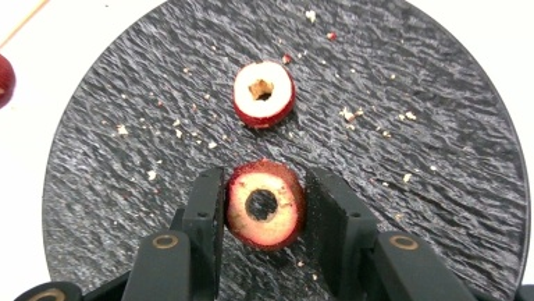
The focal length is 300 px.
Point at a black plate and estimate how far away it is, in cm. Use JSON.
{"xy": [395, 67], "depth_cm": 13.4}
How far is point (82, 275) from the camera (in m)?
0.143
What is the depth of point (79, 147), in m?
0.156
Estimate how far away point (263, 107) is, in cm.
13.2
